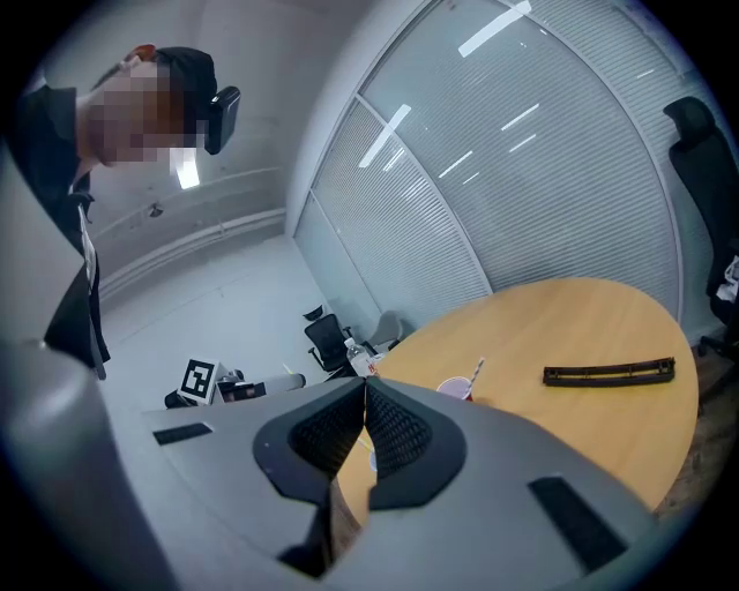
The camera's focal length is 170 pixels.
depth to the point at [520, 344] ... 385 mm
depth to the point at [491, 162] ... 630 mm
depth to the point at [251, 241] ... 2496 mm
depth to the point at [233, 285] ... 2258 mm
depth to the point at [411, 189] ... 1017 mm
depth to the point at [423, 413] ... 65 mm
